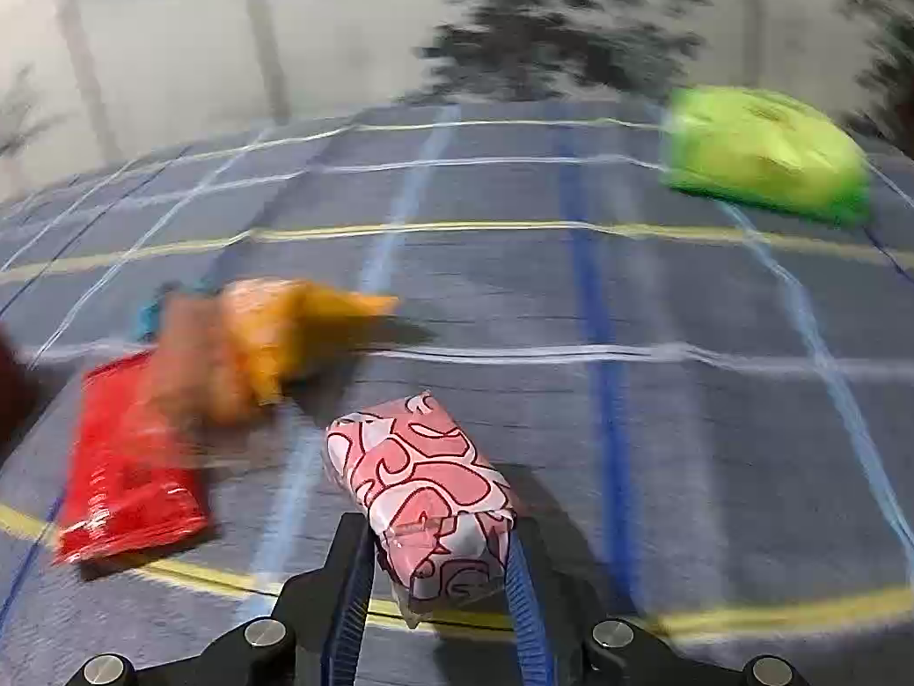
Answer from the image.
Distance of the red packet at (122, 502) from the lens in centimeters? Roughly is fine. Write numbers in words.
Sixteen centimetres.
Distance of the pink-patterned soft pack at (440, 510) from the lens in centimeters? Roughly is fine. Write numbers in words.
Eleven centimetres.
1 centimetre wide hole, the pink-patterned soft pack at (440, 510) pass or not
(yes/no)
No.
